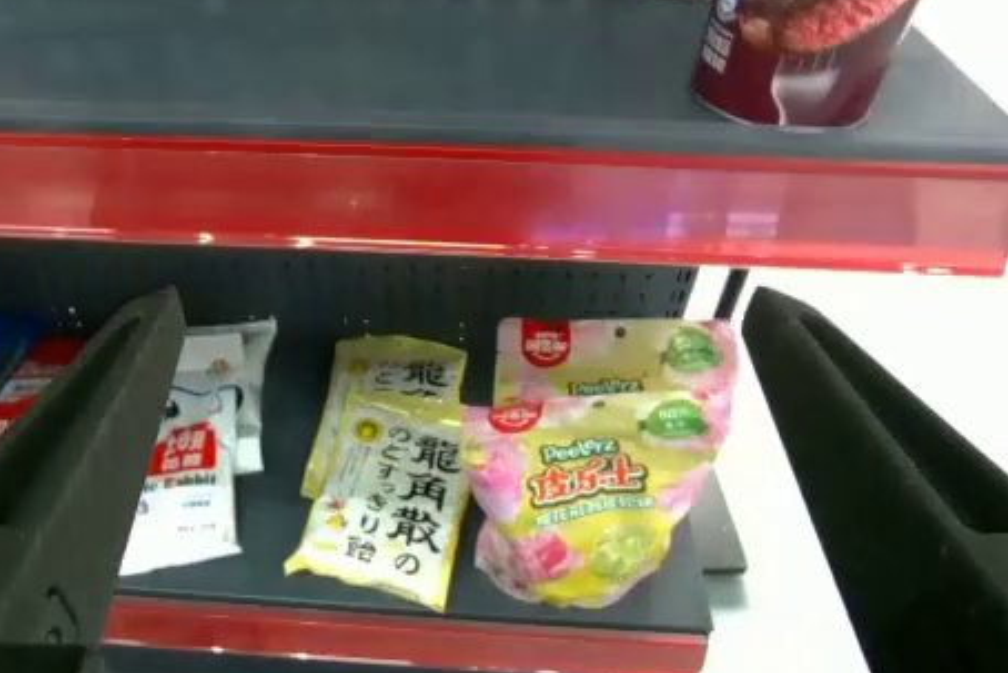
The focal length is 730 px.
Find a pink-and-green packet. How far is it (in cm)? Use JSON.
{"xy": [605, 460], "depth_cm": 50.0}
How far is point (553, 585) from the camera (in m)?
0.560
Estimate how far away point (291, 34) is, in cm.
34.1
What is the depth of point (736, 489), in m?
1.217
